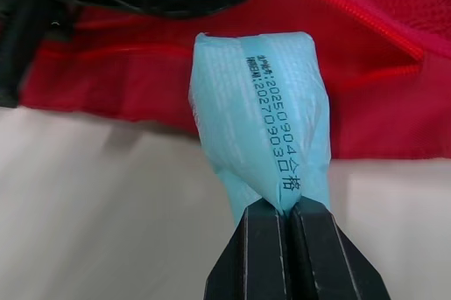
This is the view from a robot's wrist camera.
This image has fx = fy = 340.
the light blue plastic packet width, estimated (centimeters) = 4.3
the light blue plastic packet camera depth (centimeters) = 9.8
